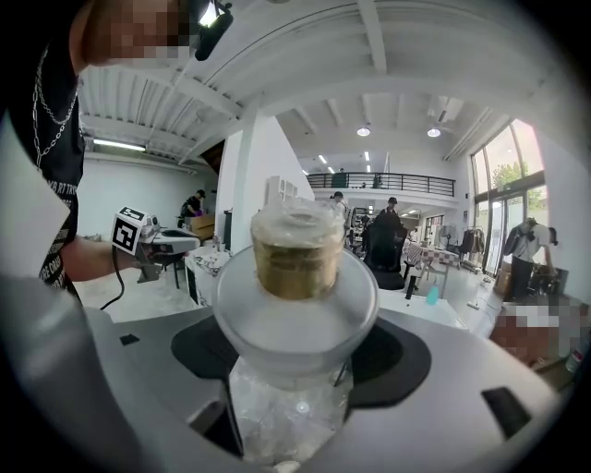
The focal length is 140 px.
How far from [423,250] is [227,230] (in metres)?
3.06

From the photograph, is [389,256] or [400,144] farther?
[400,144]

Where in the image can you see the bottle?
(295, 263)

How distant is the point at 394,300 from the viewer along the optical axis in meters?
0.85

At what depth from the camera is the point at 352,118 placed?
513.3 centimetres

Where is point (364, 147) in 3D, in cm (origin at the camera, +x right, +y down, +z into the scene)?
(345.6, -451.7, 607.8)

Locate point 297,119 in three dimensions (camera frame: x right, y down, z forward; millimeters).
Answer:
(42, -5534, 5566)

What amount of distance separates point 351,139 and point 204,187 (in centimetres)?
714.5

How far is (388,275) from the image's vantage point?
55.72 inches

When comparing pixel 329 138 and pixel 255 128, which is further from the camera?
pixel 329 138

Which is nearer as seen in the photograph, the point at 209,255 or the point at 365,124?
the point at 209,255

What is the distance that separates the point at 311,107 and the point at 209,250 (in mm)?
6901

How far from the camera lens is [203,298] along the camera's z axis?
1356 mm

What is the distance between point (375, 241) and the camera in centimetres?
169.4

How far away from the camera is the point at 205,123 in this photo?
6.170 ft

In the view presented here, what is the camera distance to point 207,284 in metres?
1.39

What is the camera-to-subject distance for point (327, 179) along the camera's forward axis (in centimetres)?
712.2

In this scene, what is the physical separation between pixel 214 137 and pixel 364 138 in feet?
23.09
